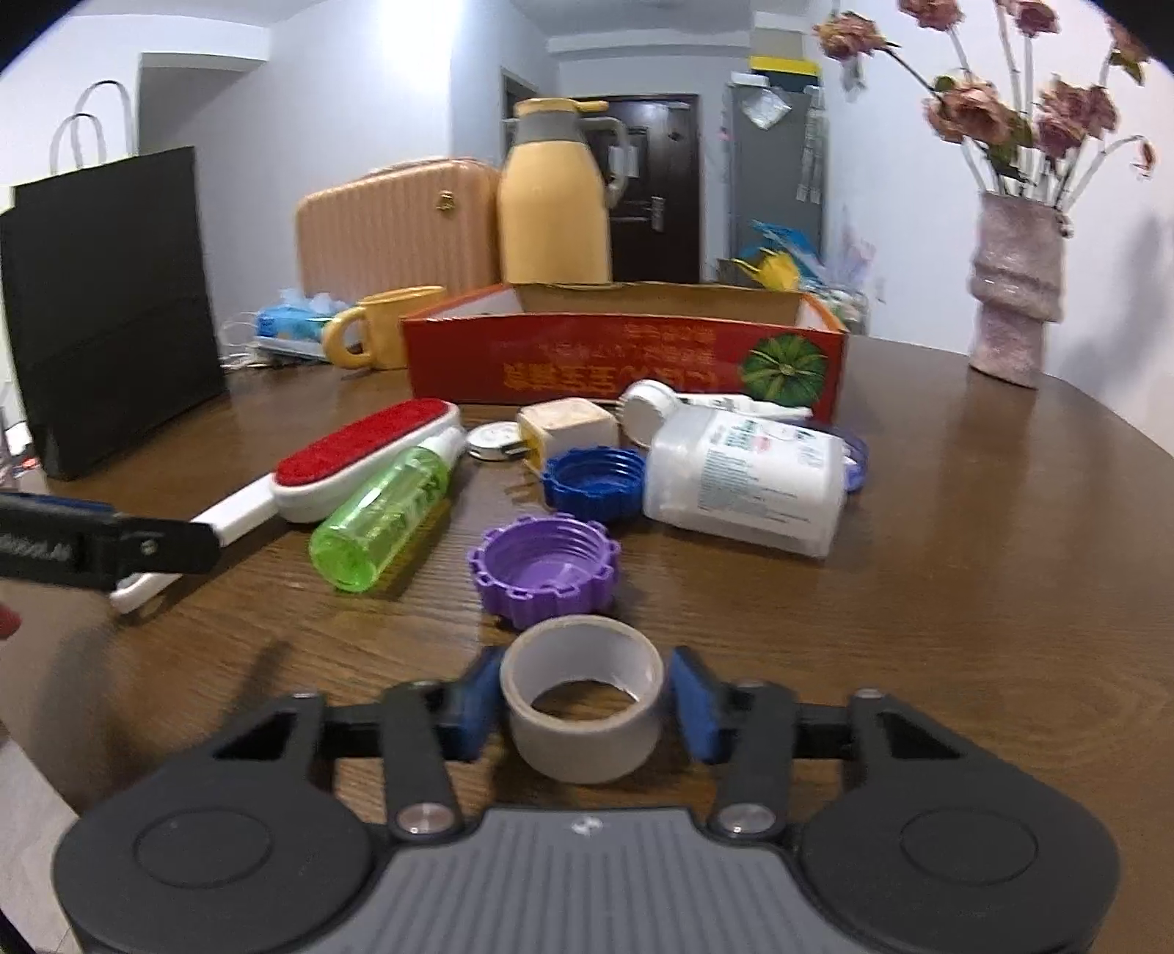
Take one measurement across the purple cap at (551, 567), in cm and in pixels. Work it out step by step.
True span ≈ 5.3 cm
Endpoints: (475, 585), (619, 552)
Apparent span = √((619 - 475)² + (585 - 552)²) = 148 px
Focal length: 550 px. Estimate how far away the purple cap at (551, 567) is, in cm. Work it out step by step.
Distance from the camera = focal length × true span / apparent span = 550 × 5.3 / 148 = 19.7 cm
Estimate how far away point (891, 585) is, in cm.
20.7
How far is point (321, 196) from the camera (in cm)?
59.1
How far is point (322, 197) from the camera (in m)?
0.59
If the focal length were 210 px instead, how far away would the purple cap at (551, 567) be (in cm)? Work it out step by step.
Distance from the camera = focal length × true span / apparent span = 210 × 5.3 / 148 = 7.5 cm
